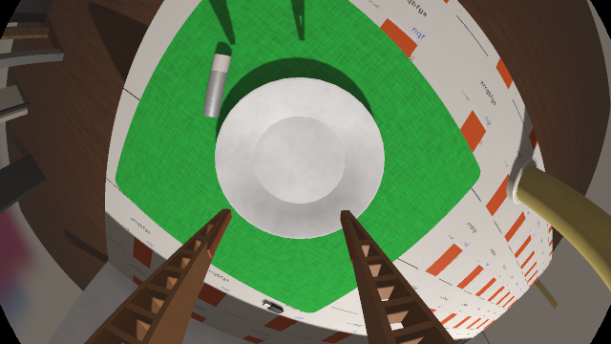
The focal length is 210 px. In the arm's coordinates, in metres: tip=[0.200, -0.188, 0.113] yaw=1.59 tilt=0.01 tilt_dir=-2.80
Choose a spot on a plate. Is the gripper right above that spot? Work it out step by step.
Plate: pixel (299, 158)
Where the gripper would land: (294, 154)
Gap right in the image ≈ 0.006 m
Gap up in the image ≈ -0.004 m
Image right, in the arm's axes = (cos(yaw), sin(yaw)) = (cos(1.59), sin(1.59)) = (-0.019, 1.000)
Image up, in the arm's axes = (-sin(yaw), cos(yaw)) = (-1.000, -0.019)
Move = gap right × image right + gap up × image up = 0.006 × (-0.019, 1.000) + (-0.004) × (-1.000, -0.019) = (0.004, 0.006) m
New position = tip + move = (0.200, -0.188) + (0.004, 0.006) = (0.204, -0.182) m
Length of the move = √(0.004² + 0.006²) = 0.007 m
Lined up (within 0.02 m)? 0.007 < 0.02, so yes
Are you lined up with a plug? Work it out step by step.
Plug: pixel (273, 308)
Where the gripper would land: (294, 154)
Gap right in the image ≈ -0.046 m
Gap up in the image ≈ -0.288 m
Image right, in the arm's axes = (cos(yaw), sin(yaw)) = (cos(1.59), sin(1.59)) = (-0.019, 1.000)
Image up, in the arm's axes = (-sin(yaw), cos(yaw)) = (-1.000, -0.019)
Move = gap right × image right + gap up × image up = -0.046 × (-0.019, 1.000) + (-0.288) × (-1.000, -0.019) = (0.289, -0.041) m
New position = tip + move = (0.200, -0.188) + (0.289, -0.041) = (0.489, -0.229) m
Length of the move = √(0.289² + (-0.041)²) = 0.292 m
Lined up (within 0.02 m)? 0.292 ≥ 0.02, so no
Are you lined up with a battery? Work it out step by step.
Battery: pixel (216, 85)
Where the gripper would land: (294, 154)
Gap right in the image ≈ -0.077 m
Gap up in the image ≈ 0.077 m
Image right, in the arm's axes = (cos(yaw), sin(yaw)) = (cos(1.59), sin(1.59)) = (-0.019, 1.000)
Image up, in the arm's axes = (-sin(yaw), cos(yaw)) = (-1.000, -0.019)
Move = gap right × image right + gap up × image up = -0.077 × (-0.019, 1.000) + 0.077 × (-1.000, -0.019) = (-0.076, -0.078) m
New position = tip + move = (0.200, -0.188) + (-0.076, -0.078) = (0.124, -0.266) m
Length of the move = √((-0.076)² + (-0.078)²) = 0.109 m
Lined up (within 0.02 m)? 0.109 ≥ 0.02, so no
